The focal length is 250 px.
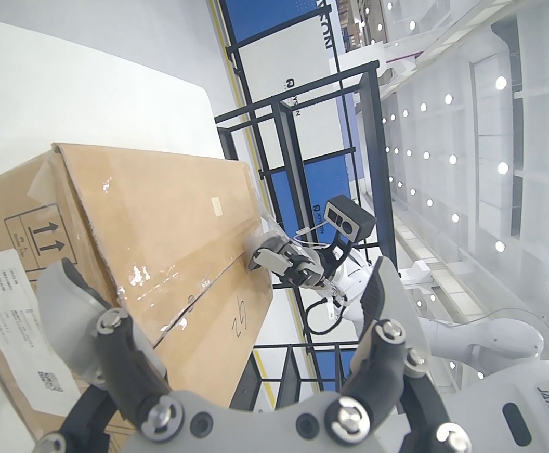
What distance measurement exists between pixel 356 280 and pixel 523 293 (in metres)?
4.97

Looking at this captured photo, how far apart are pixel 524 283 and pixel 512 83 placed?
3022mm

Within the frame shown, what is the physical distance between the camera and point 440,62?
4.97 meters

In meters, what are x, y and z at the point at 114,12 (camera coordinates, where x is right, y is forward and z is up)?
(-0.843, 1.271, 1.141)

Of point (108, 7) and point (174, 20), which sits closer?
point (108, 7)

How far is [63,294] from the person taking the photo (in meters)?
0.07

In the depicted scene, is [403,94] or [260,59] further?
[403,94]

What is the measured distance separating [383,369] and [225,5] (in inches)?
142.40

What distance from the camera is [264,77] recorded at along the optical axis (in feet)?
9.43

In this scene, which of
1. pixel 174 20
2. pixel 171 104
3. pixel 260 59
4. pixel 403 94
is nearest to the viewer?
pixel 171 104

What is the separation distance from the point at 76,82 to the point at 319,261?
0.40m

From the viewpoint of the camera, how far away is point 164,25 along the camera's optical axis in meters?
1.72

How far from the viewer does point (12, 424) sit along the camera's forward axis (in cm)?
15.9

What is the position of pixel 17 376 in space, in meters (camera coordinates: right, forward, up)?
(-0.202, 0.158, -0.116)

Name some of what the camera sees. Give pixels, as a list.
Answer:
- white label [5, 303]

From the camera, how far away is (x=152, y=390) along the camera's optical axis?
0.06 metres

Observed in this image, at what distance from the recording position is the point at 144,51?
1460 millimetres

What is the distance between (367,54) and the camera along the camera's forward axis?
4.16m
